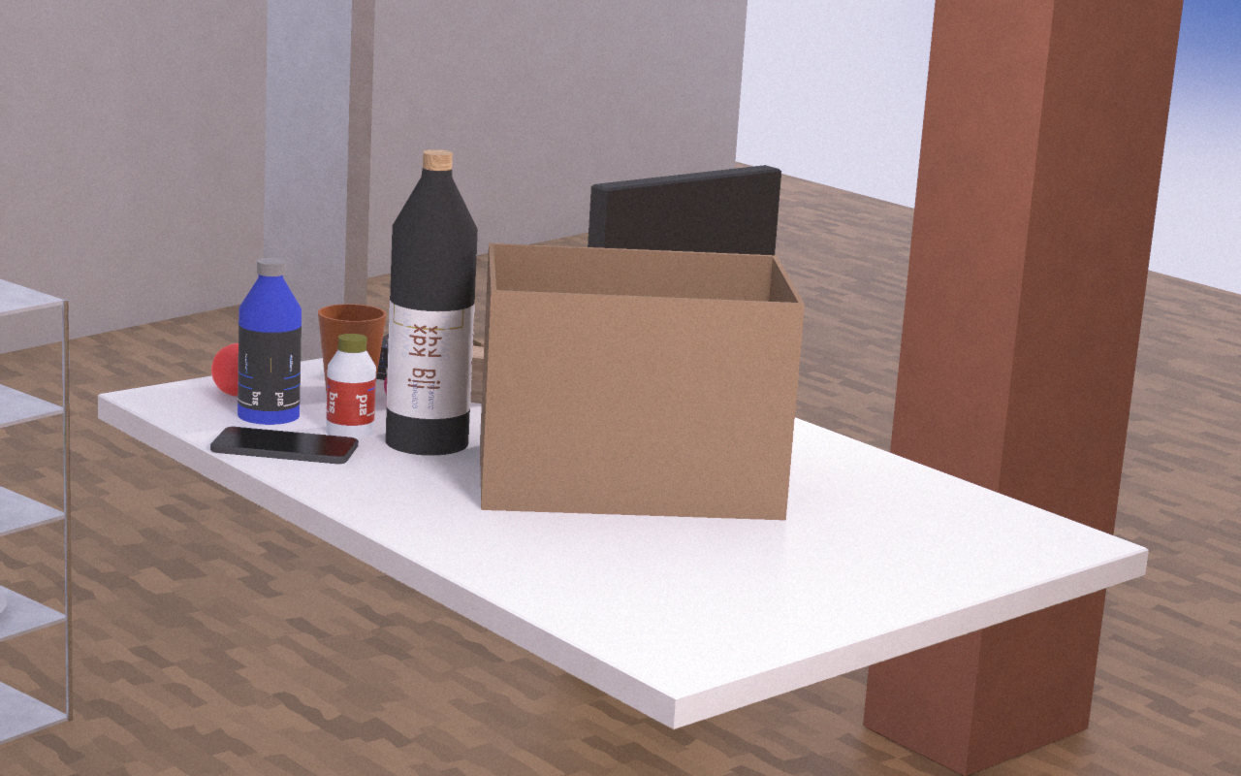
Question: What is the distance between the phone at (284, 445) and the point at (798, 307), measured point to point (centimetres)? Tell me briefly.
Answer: distance from the phone at (284, 445) to the point at (798, 307) is roughly 56 cm

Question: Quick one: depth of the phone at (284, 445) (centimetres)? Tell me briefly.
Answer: The z-distance from the camera to the phone at (284, 445) is 231 cm.

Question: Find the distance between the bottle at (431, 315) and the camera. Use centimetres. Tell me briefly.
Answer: The z-distance from the camera to the bottle at (431, 315) is 229 cm.

